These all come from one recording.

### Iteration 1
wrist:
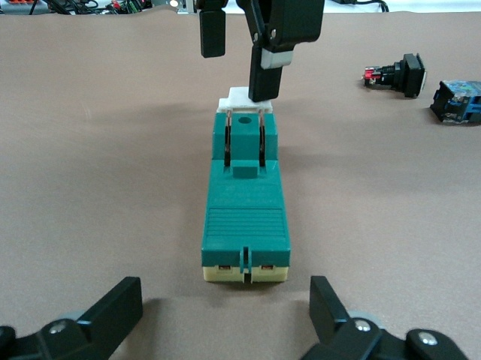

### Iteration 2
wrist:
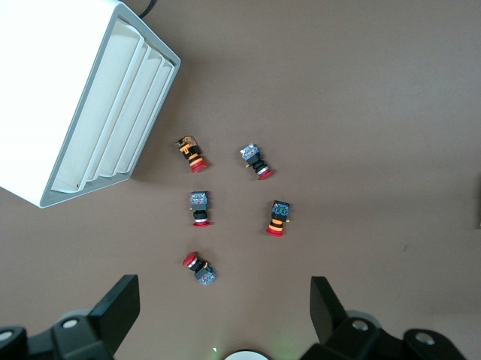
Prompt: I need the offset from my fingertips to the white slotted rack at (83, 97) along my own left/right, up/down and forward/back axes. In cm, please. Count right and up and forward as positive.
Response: (-18.5, 15.1, 20.3)

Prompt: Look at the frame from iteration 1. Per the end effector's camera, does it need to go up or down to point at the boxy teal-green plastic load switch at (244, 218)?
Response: up

